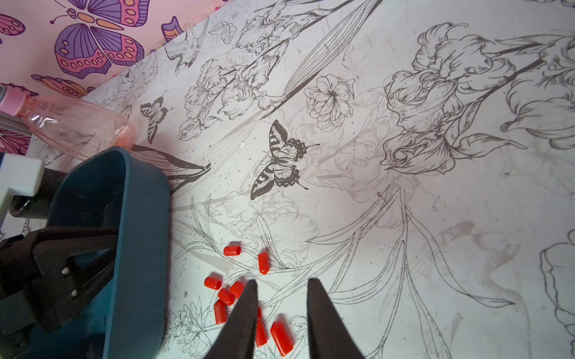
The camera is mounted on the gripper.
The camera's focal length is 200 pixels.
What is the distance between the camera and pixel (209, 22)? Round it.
about 14 inches

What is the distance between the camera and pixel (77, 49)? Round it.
about 17 inches

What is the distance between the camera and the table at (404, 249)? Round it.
about 6 inches

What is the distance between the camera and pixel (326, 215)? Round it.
about 7 inches

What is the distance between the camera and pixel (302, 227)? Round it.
about 8 inches

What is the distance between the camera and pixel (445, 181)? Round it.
about 6 inches

